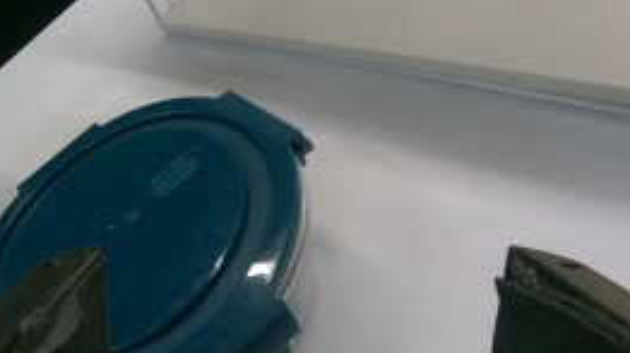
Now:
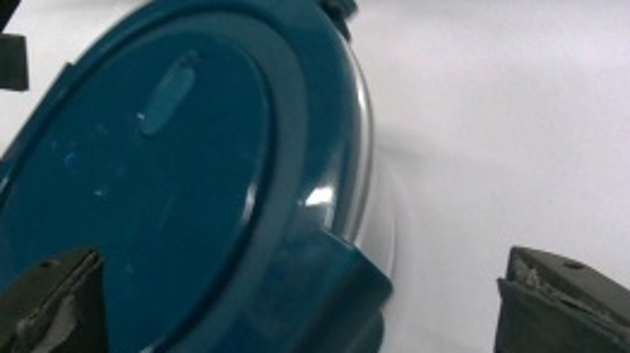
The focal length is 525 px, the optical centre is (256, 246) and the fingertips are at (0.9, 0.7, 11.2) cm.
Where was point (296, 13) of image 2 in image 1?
[273, 142]
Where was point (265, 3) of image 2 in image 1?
[254, 129]
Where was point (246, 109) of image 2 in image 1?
[225, 196]
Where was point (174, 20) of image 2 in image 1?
[188, 118]
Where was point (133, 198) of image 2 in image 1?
[133, 235]
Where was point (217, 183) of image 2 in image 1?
[201, 241]
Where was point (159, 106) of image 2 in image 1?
[169, 179]
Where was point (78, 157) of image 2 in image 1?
[95, 197]
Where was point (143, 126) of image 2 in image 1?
[153, 189]
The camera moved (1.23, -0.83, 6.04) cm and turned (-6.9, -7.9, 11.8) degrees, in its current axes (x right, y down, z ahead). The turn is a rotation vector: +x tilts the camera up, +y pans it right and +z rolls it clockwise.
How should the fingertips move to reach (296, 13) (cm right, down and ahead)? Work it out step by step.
Match in image 1: (273, 142)
Lens distortion: small
With the camera's turn undone = (273, 142) rotated by (6.9, 7.9, -11.8) degrees = (318, 64)
Parallax in y = 64 - 13 = 51 px
Pixels from centre = 64 - 246 = -182 px
Depth = (focal length * move down - pixels from centre * move ahead) / parallax = (525 * (-0.83) - (-182) * 6.04) / 51 = (-435.75 - (-1099.28)) / 51 = 663.53 / 51 = 13.0 cm
Right of the camera = (x - centre x) * depth / focal length = (296 - 256) * 13.0 / 525 = 1.0 cm
Down from the camera = (y - centre y) * depth / focal length = (13 - 246) * 13.0 / 525 = -5.8 cm
From the fingertips = (right, down, depth) - fingertips = (1.0, -5.8, 13.0) - (0.9, 0.7, 11.2) = (0.1, -6.5, 1.8) cm
Between the fingers? no
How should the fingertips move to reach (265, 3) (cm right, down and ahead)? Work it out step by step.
Match in image 1: (254, 129)
Lens distortion: small
With the camera's turn undone = (254, 129) rotated by (6.9, 7.9, -11.8) degrees = (296, 55)
Parallax in y = 55 - 3 = 52 px
Pixels from centre = 55 - 246 = -191 px
Depth = (focal length * move down - pixels from centre * move ahead) / parallax = (525 * (-0.83) - (-191) * 6.04) / 52 = (-435.75 - (-1153.64)) / 52 = 717.89 / 52 = 13.8 cm
Right of the camera = (x - centre x) * depth / focal length = (265 - 256) * 13.8 / 525 = 0.2 cm
Down from the camera = (y - centre y) * depth / focal length = (3 - 246) * 13.8 / 525 = -6.4 cm
From the fingertips = (right, down, depth) - fingertips = (0.2, -6.4, 13.8) - (0.9, 0.7, 11.2) = (-0.7, -7.1, 2.6) cm
Between the fingers? no
